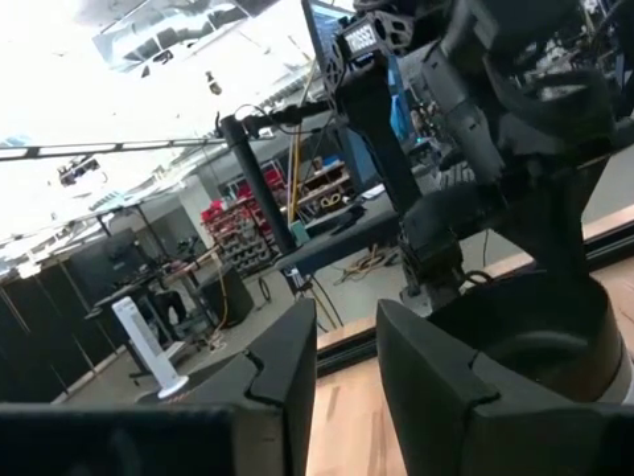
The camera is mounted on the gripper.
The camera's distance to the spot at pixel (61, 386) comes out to 446 centimetres.
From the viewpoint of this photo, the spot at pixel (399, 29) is 34 centimetres away.
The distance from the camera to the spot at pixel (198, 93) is 454 centimetres.
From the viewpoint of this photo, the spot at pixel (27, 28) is 298 centimetres away.
